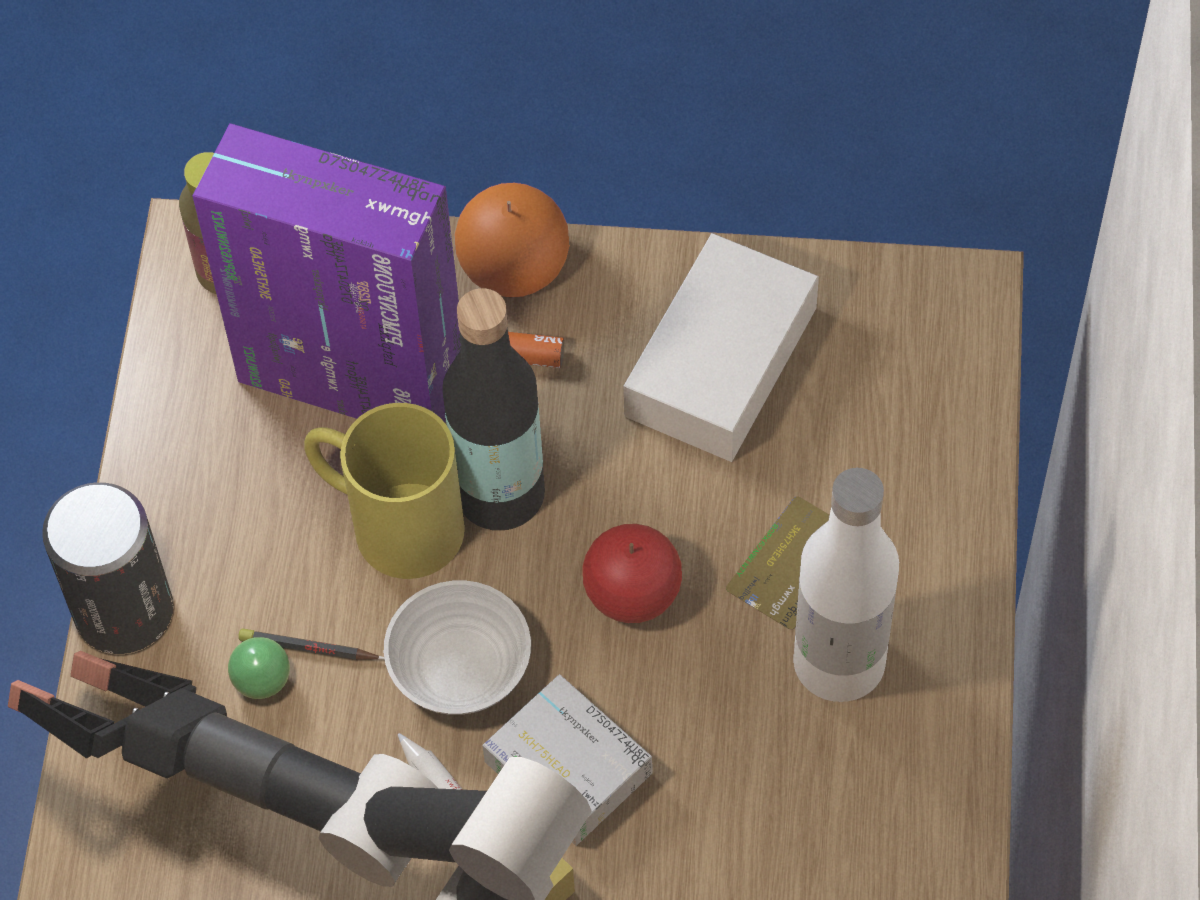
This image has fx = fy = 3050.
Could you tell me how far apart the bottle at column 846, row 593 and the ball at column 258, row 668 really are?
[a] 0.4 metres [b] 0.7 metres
a
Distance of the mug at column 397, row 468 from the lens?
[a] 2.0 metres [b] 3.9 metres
a
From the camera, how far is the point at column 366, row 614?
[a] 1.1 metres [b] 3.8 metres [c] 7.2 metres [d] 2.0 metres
d
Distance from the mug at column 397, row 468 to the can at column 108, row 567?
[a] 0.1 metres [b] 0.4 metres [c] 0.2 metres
c
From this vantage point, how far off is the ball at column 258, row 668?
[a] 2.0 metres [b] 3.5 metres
a
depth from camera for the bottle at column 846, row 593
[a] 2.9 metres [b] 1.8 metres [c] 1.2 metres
b
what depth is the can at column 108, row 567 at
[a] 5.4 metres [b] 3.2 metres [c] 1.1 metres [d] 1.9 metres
d
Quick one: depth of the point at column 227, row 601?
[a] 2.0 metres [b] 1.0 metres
a
